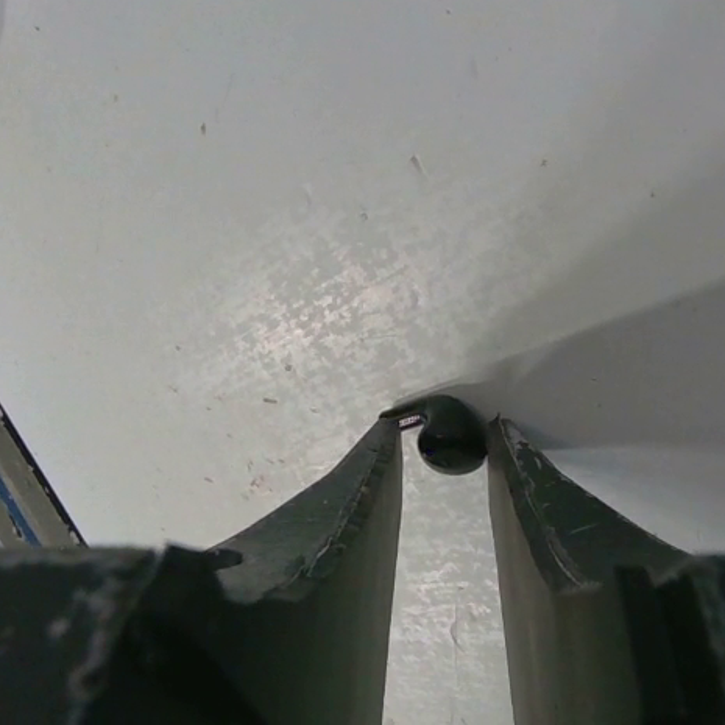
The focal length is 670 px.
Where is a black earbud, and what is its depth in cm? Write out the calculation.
Position in the image: (454, 451)
Edges: (417, 402), (479, 467)
Apparent size = sqrt((479 - 417)**2 + (467 - 402)**2) = 90 px
True size ~ 2.2 cm
Distance = focal length * true size / apparent size = 670 * 2.2 / 90 = 16.4 cm
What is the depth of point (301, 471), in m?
0.203
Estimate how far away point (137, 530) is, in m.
0.302
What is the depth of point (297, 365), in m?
0.184
